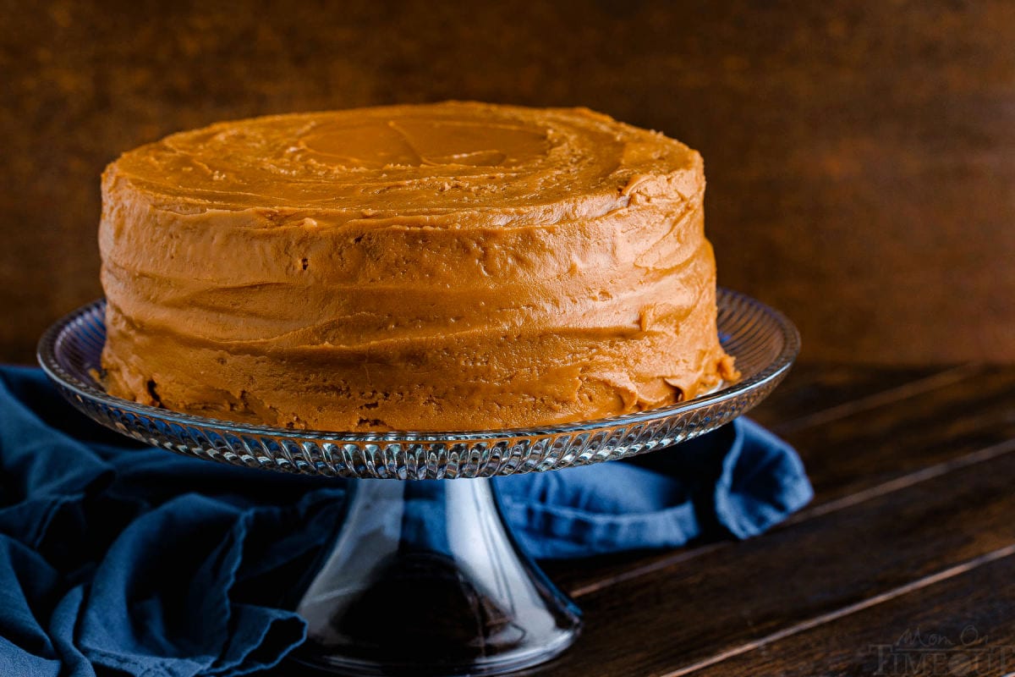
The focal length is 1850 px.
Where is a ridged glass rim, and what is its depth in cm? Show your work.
Pixel: (293, 433)
Endpoints: (61, 385), (780, 378)
Apparent span = sqrt((780 - 61)^2 + (385 - 378)^2) = 719 px
Physical span ≈ 27.7 cm
Depth = focal length * physical span / apparent span = 1850 * 27.7 / 719 = 71.3 cm
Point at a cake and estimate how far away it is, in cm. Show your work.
Pixel: (409, 269)
Endpoints: (105, 269), (714, 269)
Apparent span = 714 - 105 = 609 px
Physical span ≈ 22.9 cm
Depth = focal length * physical span / apparent span = 1850 * 22.9 / 609 = 69.6 cm
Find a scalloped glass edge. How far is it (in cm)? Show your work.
Pixel: (446, 447)
Endpoints: (74, 404), (781, 380)
Apparent span = sqrt((781 - 74)^2 + (404 - 380)^2) = 707 px
Physical span ≈ 25.9 cm
Depth = focal length * physical span / apparent span = 1850 * 25.9 / 707 = 67.8 cm
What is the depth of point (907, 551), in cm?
82.7
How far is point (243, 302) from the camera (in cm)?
68.9
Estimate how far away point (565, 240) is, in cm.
68.1
